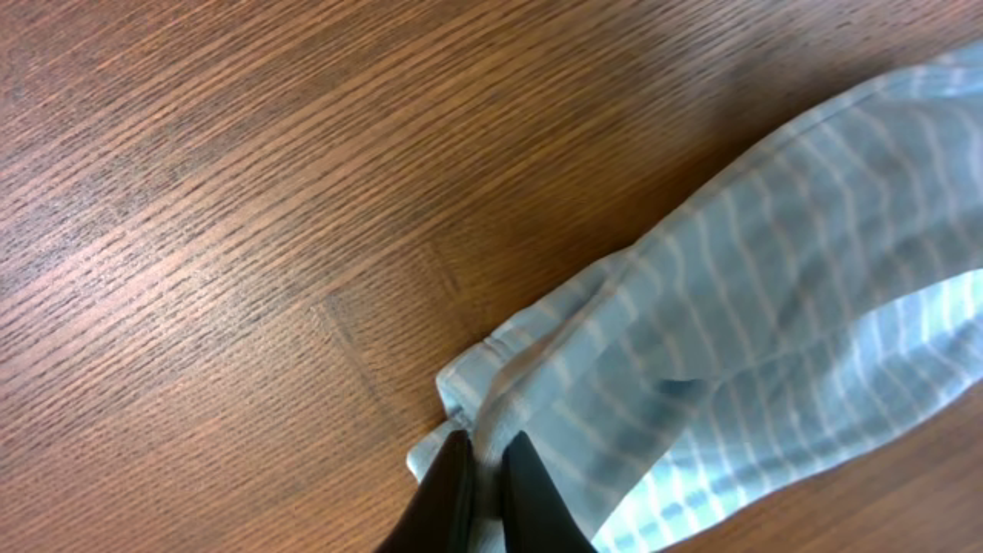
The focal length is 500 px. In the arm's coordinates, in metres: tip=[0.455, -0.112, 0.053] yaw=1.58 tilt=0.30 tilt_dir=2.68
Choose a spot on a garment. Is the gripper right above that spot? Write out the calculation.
Garment: pixel (753, 346)
Where the gripper would land: (461, 347)
Error right in the image ≈ 0.094 m
Error up in the image ≈ -0.001 m
Image right, in the arm's axes = (cos(yaw), sin(yaw)) = (cos(1.58), sin(1.58)) = (-0.009, 1.000)
Image up, in the arm's axes = (-sin(yaw), cos(yaw)) = (-1.000, -0.009)
Move = error right × image right + error up × image up = 0.094 × (-0.009, 1.000) + (-0.001) × (-1.000, -0.009) = (0.000, 0.094) m
Goal = tip + move = (0.455, -0.112) + (0.000, 0.094) = (0.455, -0.018) m
Distance to move = √(0.000² + 0.094²) = 0.094 m
Lined up (within 0.02 m)? 0.094 ≥ 0.02, so no
